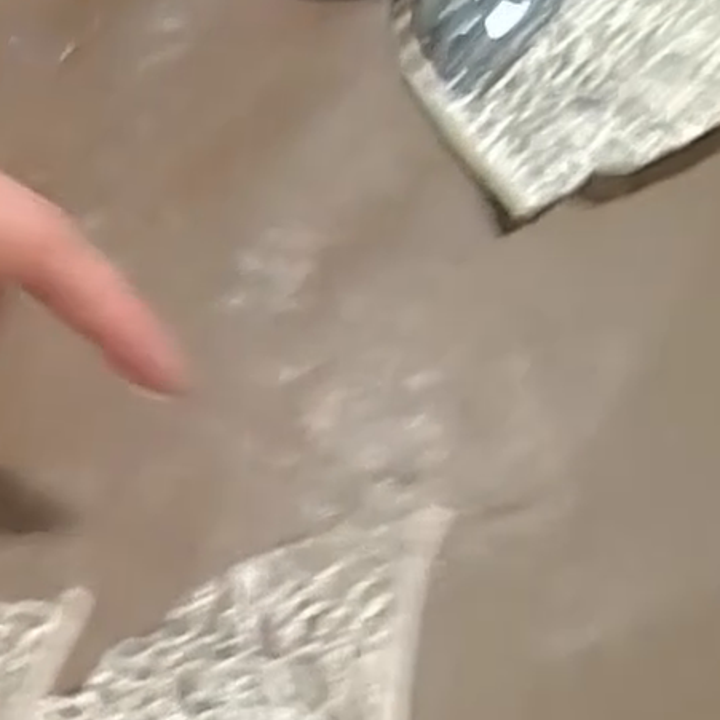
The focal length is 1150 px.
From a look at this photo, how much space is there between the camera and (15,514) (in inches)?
11.48

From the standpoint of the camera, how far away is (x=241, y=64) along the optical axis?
0.344m

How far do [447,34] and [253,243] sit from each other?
9.3 cm

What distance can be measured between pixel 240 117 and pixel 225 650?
153 millimetres

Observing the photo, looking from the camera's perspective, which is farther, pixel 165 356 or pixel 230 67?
pixel 230 67

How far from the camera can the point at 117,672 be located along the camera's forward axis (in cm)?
26.4

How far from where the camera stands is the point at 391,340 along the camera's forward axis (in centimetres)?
33.4

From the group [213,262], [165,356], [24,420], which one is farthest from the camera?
[213,262]

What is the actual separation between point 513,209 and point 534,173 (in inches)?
0.56

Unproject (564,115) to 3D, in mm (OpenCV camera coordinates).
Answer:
(61, -74, 359)

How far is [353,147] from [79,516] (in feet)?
0.444

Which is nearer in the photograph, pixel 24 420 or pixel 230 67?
pixel 24 420

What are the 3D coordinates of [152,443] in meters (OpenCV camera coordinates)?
(-0.055, 0.022, 0.307)

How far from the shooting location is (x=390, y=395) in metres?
0.330

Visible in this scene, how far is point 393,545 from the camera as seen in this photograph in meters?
0.271

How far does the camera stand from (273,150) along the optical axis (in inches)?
13.26

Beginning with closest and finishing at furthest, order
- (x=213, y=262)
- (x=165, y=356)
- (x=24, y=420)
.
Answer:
(x=165, y=356)
(x=24, y=420)
(x=213, y=262)

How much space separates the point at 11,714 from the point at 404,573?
0.092 meters

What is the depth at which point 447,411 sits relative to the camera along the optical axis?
1.089ft

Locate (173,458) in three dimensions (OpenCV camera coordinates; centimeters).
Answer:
(-5.0, 2.6, 30.9)

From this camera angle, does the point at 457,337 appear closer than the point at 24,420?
No

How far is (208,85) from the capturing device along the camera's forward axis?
1.114 ft
